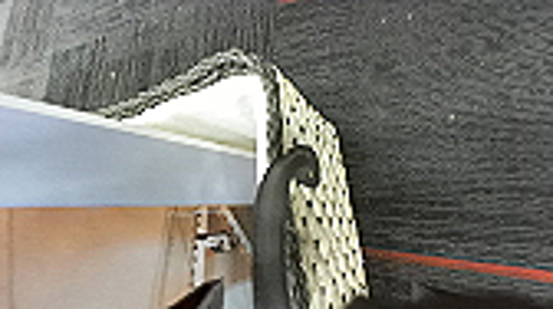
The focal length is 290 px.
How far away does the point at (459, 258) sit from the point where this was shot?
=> The estimated depth of the point at (459, 258) from the camera is 9.9in.
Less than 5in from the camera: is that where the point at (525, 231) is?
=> No
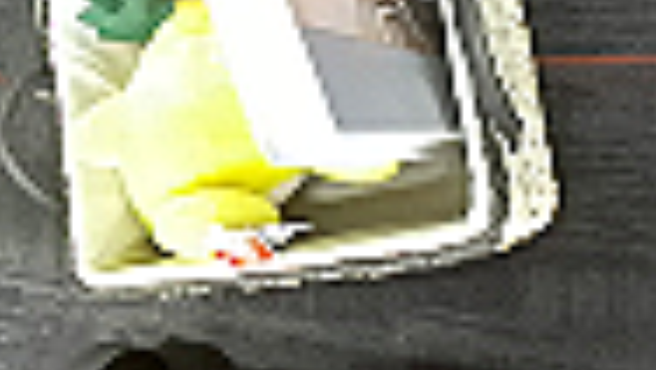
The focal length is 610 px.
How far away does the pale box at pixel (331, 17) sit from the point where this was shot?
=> The estimated depth of the pale box at pixel (331, 17) from the camera is 13.1in.
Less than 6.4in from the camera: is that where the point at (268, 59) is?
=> No
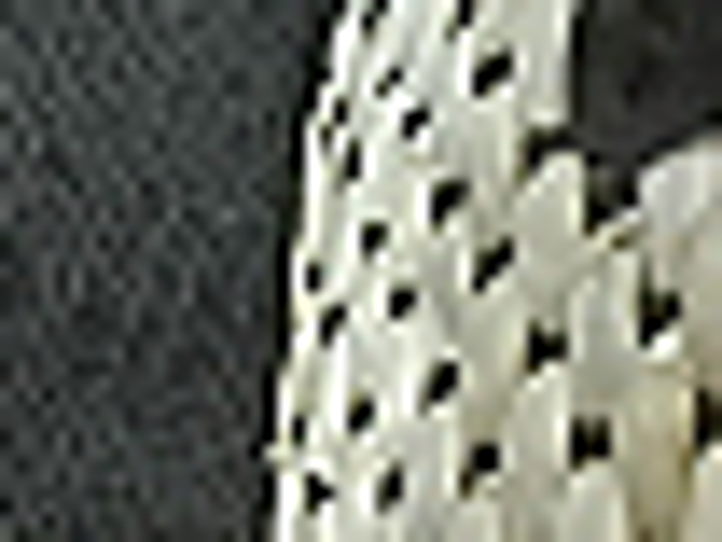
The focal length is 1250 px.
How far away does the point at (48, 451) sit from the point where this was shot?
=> The estimated depth of the point at (48, 451) from the camera is 9.6in.
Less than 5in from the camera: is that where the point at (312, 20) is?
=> No
